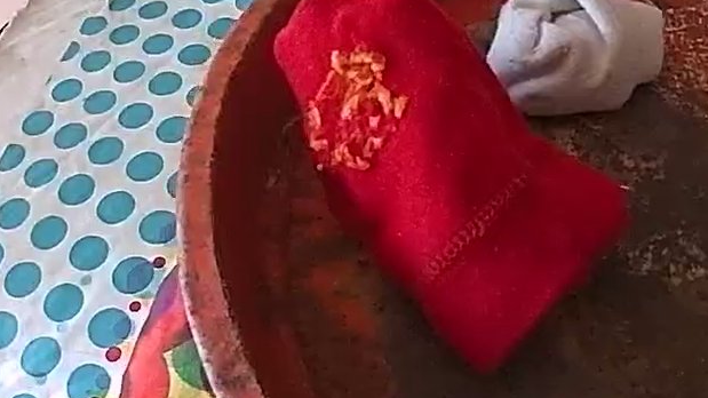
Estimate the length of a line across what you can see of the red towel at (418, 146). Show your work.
Physical size: about 9.7 cm
Edge pixels: (292, 17), (563, 294)
Size in pixels = sqrt((563 - 292)^2 + (294 - 17)^2) = 388 px
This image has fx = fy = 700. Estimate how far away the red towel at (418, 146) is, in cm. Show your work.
Distance from the camera = focal length * physical size / size in pixels = 700 * 9.7 / 388 = 17.5 cm
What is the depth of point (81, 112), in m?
0.443
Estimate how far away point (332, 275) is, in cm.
19.6
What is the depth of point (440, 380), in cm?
17.8
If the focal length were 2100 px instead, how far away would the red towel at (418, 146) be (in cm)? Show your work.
Distance from the camera = focal length * physical size / size in pixels = 2100 * 9.7 / 388 = 52.5 cm
